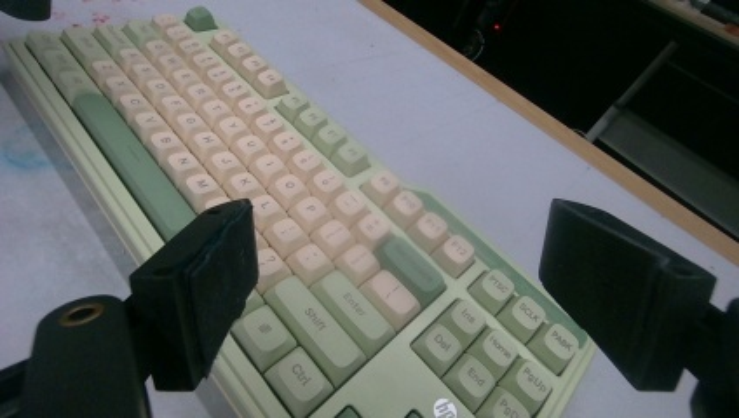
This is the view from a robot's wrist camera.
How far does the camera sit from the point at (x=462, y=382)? 0.161 m
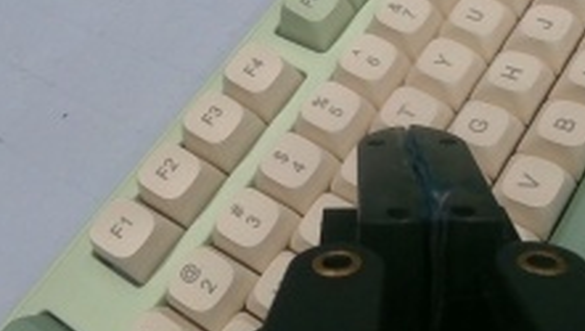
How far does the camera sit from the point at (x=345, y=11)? 0.178 m
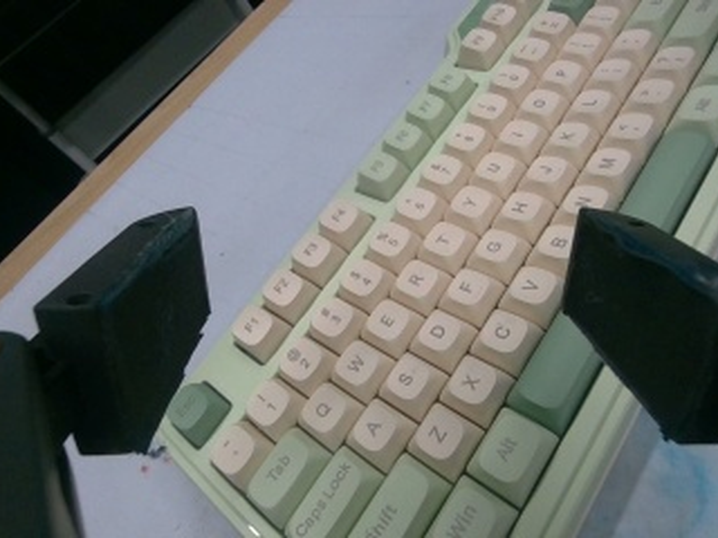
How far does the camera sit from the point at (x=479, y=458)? 0.138 m
